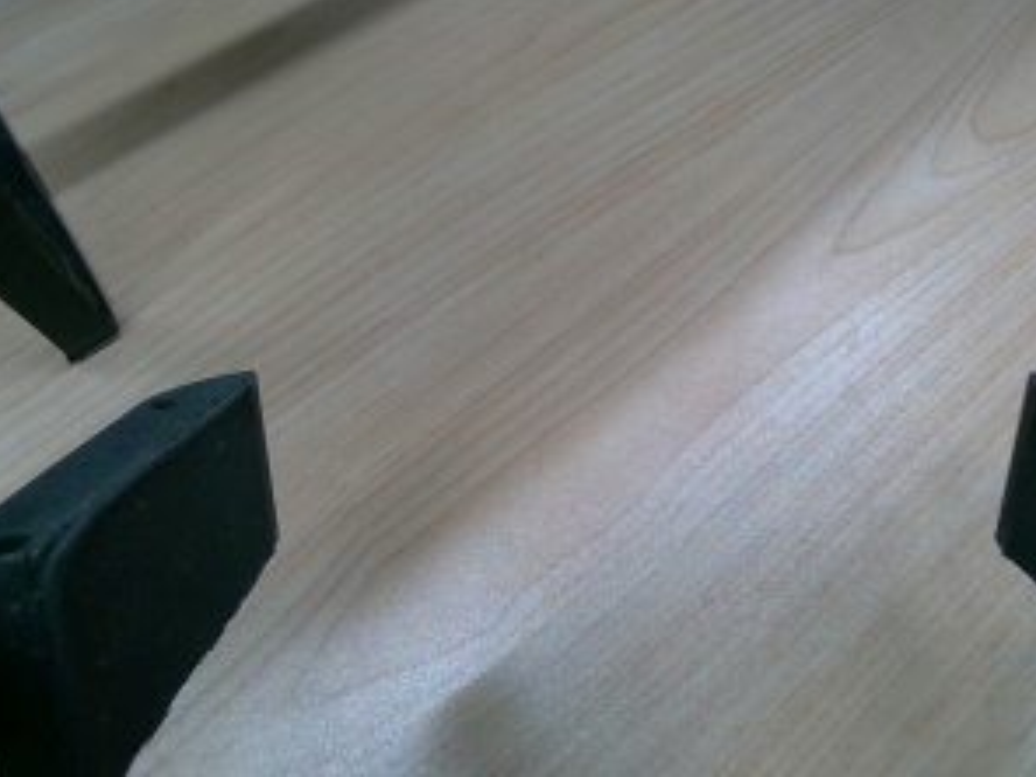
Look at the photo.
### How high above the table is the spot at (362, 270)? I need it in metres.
0.000 meters

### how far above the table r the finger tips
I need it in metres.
0.022 meters

